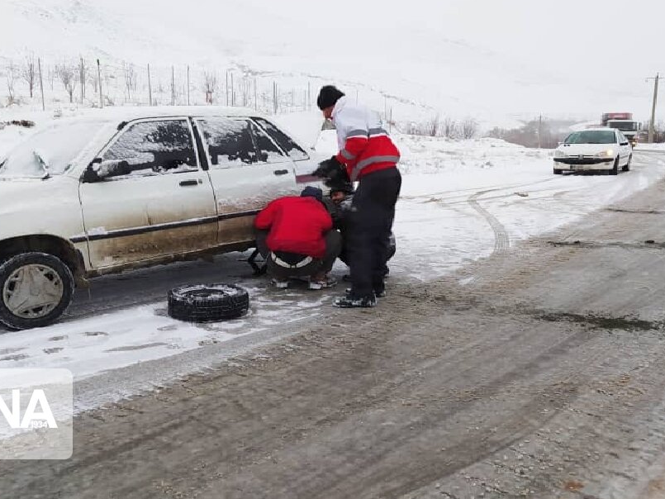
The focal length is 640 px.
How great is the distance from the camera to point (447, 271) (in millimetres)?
6704

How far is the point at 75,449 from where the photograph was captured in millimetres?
3089

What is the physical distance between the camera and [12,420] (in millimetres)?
3392

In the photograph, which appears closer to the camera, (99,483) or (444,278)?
(99,483)

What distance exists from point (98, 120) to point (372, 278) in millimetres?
2727

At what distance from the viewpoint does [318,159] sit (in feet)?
22.7

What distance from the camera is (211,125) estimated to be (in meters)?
6.01

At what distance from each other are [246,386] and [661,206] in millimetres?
10565

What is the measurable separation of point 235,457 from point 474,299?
10.5 feet

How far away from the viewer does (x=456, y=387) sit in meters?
3.71

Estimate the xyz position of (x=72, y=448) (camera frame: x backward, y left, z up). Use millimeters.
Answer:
(-3099, 1249, -955)

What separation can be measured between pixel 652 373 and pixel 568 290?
203 centimetres

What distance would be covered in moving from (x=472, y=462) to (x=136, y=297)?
12.3ft

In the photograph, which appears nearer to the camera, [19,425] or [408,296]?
[19,425]

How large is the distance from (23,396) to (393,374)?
2.14 metres

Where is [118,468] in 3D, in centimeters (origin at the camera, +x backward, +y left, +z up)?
(-290, 96, -98)

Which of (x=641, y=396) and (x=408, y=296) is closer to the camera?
(x=641, y=396)

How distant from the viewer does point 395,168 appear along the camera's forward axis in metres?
5.46

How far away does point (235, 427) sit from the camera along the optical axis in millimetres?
3265

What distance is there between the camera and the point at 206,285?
570 centimetres

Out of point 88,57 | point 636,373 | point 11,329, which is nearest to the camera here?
point 636,373

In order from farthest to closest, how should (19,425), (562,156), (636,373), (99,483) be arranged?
(562,156)
(636,373)
(19,425)
(99,483)

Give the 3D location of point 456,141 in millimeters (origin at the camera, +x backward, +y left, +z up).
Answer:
(-36651, -7157, 6216)
